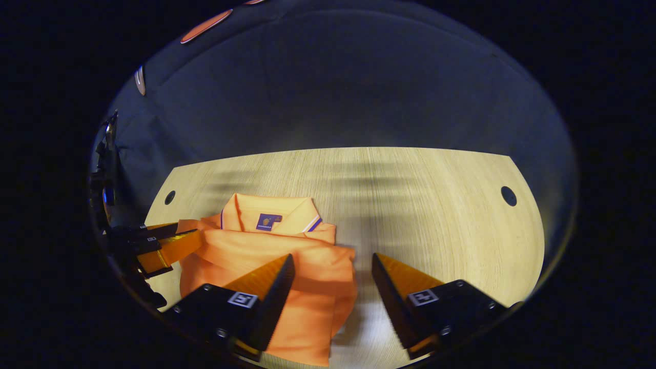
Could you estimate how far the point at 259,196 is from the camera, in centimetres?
Somewhere near 24.7 centimetres.
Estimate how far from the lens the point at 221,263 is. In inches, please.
It's roughly 6.9 inches from the lens.
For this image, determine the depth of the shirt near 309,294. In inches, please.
That's 5.8 inches.
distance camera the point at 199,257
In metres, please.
Its depth is about 0.177 metres.
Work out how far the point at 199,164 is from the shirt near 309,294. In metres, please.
0.469 metres or so.
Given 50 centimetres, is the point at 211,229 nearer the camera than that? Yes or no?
Yes
